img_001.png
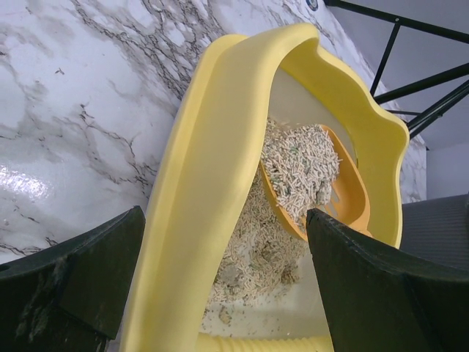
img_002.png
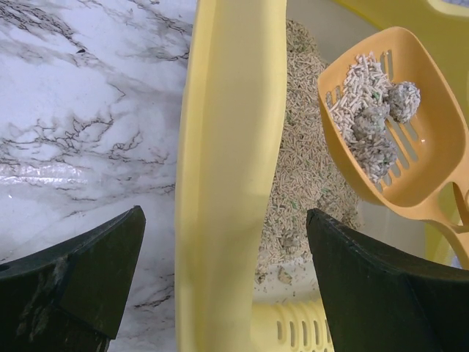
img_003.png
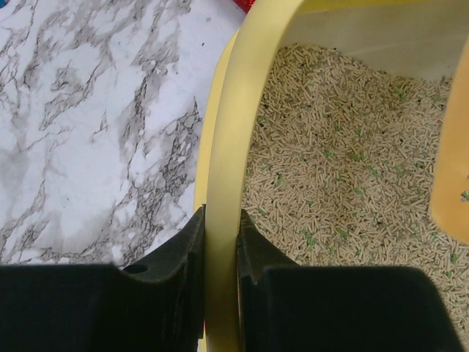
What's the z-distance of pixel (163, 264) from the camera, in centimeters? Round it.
That's 8 centimeters.

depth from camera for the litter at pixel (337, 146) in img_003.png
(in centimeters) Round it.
I'd estimate 24 centimeters.

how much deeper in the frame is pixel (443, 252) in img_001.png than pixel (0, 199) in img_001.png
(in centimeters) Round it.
Something like 26 centimeters.

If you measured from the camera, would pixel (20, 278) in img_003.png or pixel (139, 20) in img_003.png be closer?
That would be pixel (20, 278) in img_003.png.

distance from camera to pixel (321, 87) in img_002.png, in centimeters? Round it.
The depth is 17 centimeters.

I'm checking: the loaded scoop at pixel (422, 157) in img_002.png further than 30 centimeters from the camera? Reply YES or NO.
NO

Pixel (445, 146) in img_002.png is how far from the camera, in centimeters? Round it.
Depth: 20 centimeters.

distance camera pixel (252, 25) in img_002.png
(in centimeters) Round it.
17 centimeters from the camera.

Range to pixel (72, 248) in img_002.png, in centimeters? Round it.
Maybe 9 centimeters.

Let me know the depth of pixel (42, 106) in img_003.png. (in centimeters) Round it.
I'd say 29 centimeters.

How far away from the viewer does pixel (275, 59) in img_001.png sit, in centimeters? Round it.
About 21 centimeters from the camera.

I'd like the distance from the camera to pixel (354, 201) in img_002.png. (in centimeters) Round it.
The camera is 36 centimeters from pixel (354, 201) in img_002.png.

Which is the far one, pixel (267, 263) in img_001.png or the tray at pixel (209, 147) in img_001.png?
That's pixel (267, 263) in img_001.png.

